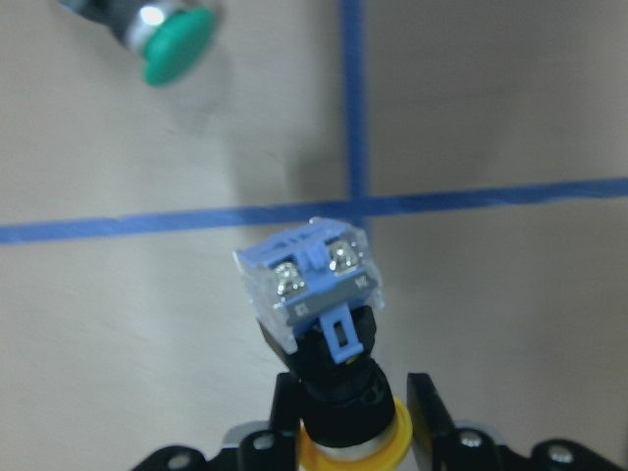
At what distance from the camera does pixel <528, 445> appear? In meters, please. 0.268 meters
What's the depth to pixel <1, 157>? In meters, please. 0.212 meters
how much further back is pixel <175, 422> compared to pixel <611, 79>
In meters, please. 0.045 meters
depth from camera for pixel <365, 181>
In meters, please. 0.221 meters
Give me the depth of pixel <395, 302>. In meters, please. 0.239 meters
What's the distance from my viewpoint to pixel <537, 84>? In meters, please. 0.210 meters
If I drew a straight line from pixel <611, 79> to pixel <395, 302>, how long would it be? In meters, please. 0.147 meters
